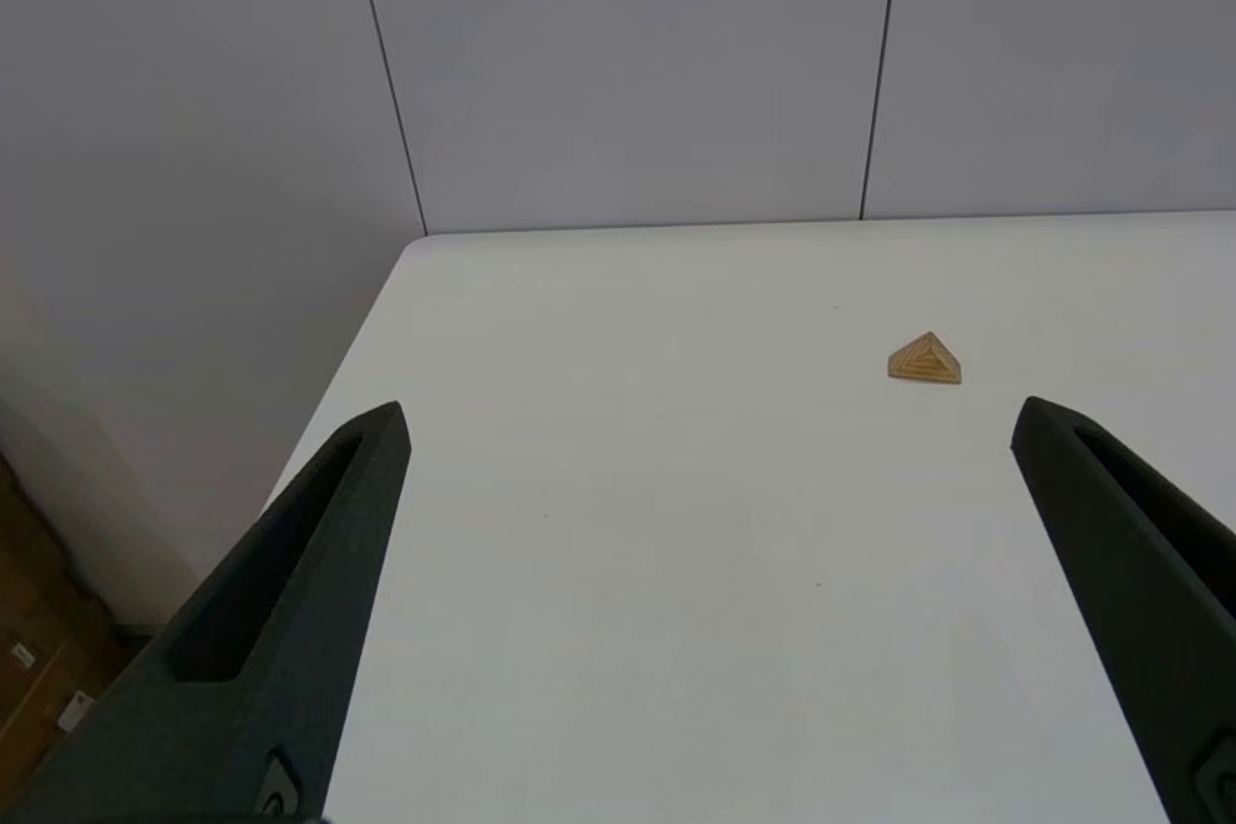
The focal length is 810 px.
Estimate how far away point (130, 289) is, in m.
0.781
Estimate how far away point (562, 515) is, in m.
0.452
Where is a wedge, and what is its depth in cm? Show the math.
Position in the image: (926, 359)
Edge pixels: (892, 354), (957, 360)
Span in pixels = √((957 - 892)² + (360 - 354)²) = 65 px
Real span ≈ 4.3 cm
Depth = focal length · real span / span in pixels = 810 · 4.3 / 65 = 53.6 cm
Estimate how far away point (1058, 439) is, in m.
0.107
